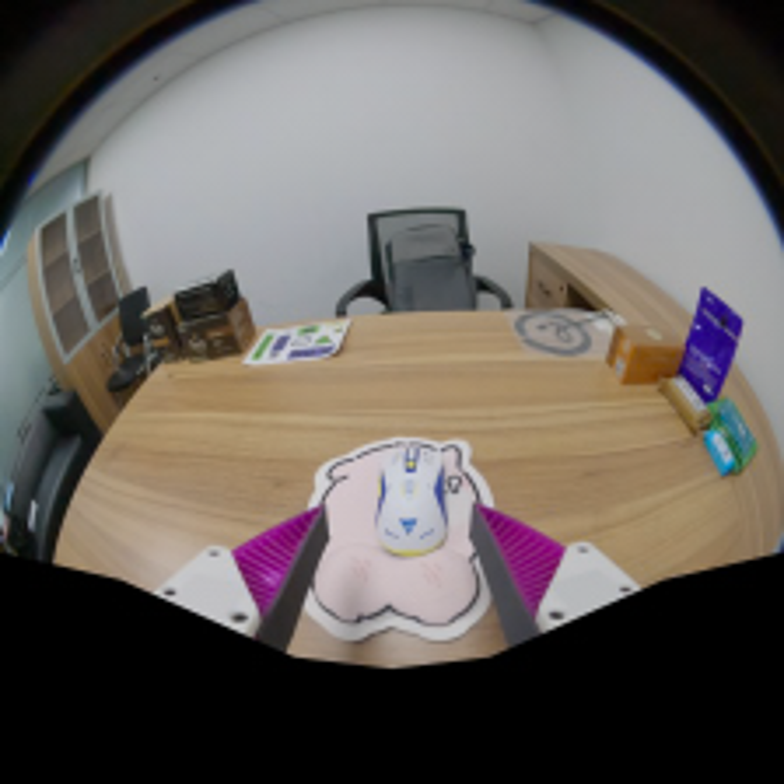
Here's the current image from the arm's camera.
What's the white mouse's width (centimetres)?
Best guess: 6 cm.

